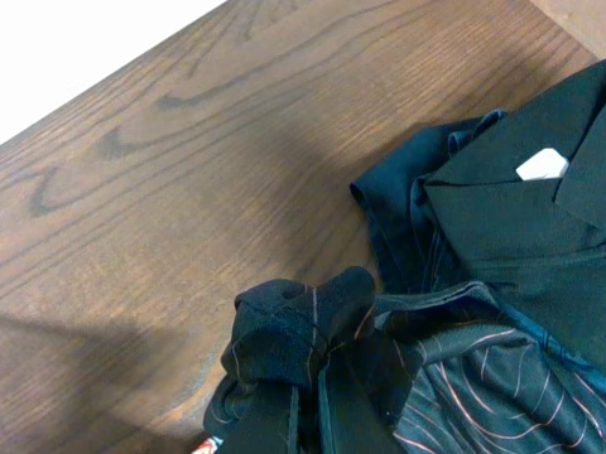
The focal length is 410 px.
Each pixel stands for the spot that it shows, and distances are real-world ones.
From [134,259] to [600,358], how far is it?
395 mm

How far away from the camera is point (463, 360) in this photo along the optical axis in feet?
1.020

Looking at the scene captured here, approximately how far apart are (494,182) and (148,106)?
35.3cm

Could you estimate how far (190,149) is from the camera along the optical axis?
1.392 feet

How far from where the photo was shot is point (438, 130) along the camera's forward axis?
0.388 metres

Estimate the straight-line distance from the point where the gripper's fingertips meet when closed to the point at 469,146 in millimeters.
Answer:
279

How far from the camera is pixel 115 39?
1.379 ft

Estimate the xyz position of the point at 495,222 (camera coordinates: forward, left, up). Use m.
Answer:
(0.310, -0.147, 0.003)

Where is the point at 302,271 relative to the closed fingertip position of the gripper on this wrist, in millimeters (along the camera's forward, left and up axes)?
(286, 1, -7)

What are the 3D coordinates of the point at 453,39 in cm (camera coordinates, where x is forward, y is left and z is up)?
(43.5, -16.2, 20.1)

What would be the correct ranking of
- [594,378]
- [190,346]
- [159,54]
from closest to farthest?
1. [594,378]
2. [190,346]
3. [159,54]

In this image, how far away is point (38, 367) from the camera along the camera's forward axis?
377 mm

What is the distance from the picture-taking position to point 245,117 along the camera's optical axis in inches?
16.89

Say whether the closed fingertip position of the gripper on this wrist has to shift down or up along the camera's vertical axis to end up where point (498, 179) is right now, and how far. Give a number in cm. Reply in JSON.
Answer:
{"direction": "up", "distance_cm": 7.1}

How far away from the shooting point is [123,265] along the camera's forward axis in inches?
15.62

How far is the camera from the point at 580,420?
284 millimetres

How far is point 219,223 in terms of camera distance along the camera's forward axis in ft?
1.314

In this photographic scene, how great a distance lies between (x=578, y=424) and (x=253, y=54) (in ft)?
1.456

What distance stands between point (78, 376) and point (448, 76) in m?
0.464

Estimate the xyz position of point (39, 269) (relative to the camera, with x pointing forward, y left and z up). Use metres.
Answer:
(0.402, 0.259, -0.042)

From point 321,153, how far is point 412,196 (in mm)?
105

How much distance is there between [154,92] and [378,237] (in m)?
0.287

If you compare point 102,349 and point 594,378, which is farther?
point 102,349

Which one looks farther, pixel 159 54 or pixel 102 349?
pixel 159 54

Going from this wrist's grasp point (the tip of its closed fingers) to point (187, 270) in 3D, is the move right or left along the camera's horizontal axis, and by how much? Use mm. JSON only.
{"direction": "left", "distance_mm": 110}

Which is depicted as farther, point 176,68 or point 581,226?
point 176,68

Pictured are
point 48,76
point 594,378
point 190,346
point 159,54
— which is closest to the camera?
point 594,378
